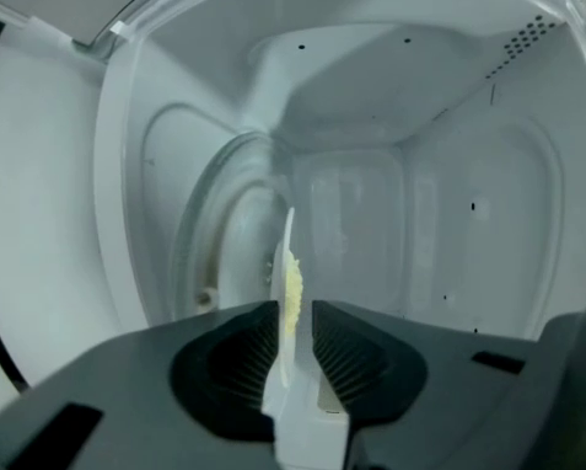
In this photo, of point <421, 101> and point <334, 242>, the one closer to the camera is point <421, 101>.
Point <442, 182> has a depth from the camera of 158 millimetres.
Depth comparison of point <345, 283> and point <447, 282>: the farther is point <345, 283>.
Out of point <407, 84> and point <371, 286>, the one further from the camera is point <371, 286>.
